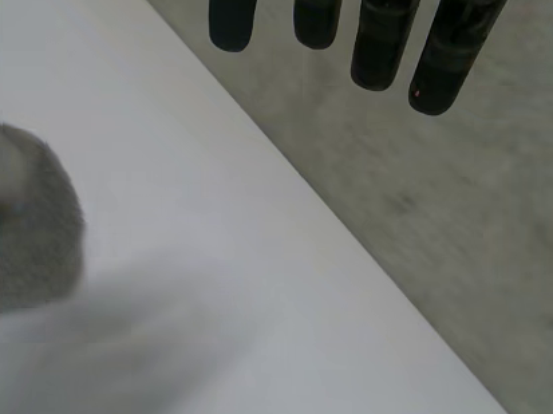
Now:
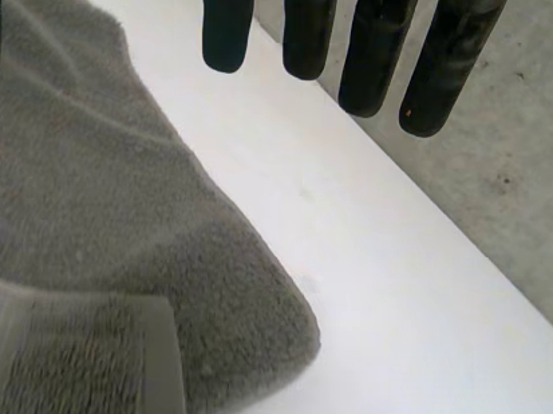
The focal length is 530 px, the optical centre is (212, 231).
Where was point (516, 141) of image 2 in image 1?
[417, 161]
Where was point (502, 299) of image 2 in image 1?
[400, 318]
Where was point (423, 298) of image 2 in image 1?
[322, 321]
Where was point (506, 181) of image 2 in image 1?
[407, 200]
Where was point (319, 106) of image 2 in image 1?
[227, 116]
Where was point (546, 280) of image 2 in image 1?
[442, 299]
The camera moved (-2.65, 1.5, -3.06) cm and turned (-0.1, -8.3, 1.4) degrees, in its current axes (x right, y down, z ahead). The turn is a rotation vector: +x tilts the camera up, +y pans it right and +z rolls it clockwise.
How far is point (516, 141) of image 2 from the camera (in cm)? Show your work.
Match in image 1: (417, 161)
Lens distortion: small
Corrected for the turn = (417, 161) rotated by (0.1, 8.3, -1.4) degrees = (509, 149)
Parallax in y = 149 - 141 = 8 px, too small to triangulate
Depth ≈ 58.9 cm
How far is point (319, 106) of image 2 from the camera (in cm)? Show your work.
Match in image 1: (227, 116)
Lens distortion: small
Corrected for the turn = (227, 116) rotated by (0.1, 8.3, -1.4) degrees = (302, 112)
Parallax in x = 302 - 319 = -17 px
Pixels from centre = 302 - 212 = 90 px
Depth = (focal length * move right - pixels from centre * move ahead) / parallax = (530 * (-2.65) - 90 * (-3.06)) / (-17) = (-1404.5 - (-275.4)) / (-17) = -1129.1 / (-17) = 66.4 cm
